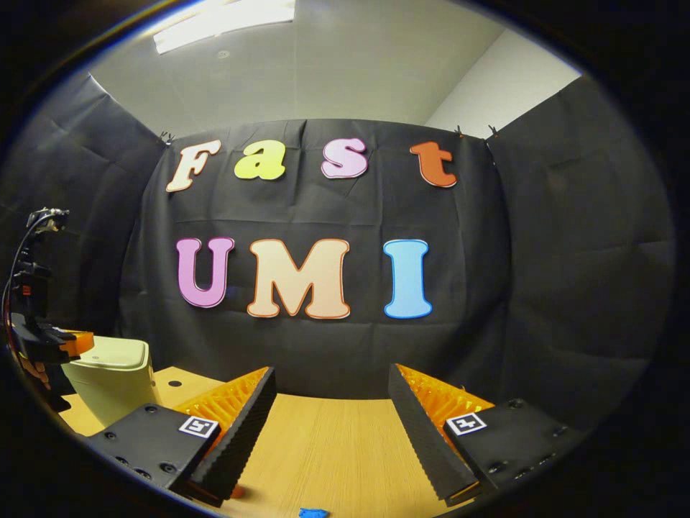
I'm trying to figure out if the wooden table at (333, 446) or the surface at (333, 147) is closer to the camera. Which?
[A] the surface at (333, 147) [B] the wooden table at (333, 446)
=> B
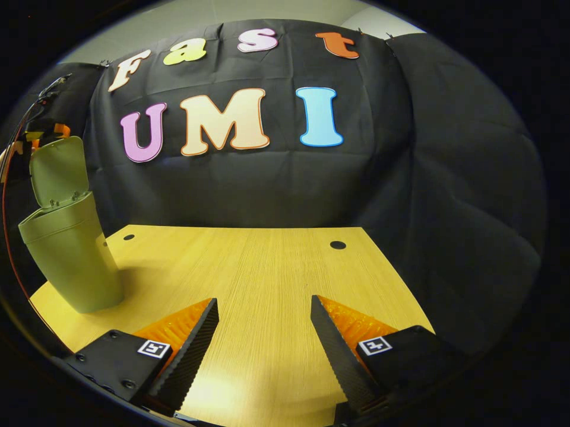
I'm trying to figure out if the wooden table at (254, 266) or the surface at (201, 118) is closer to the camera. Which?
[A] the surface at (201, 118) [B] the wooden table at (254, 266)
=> B
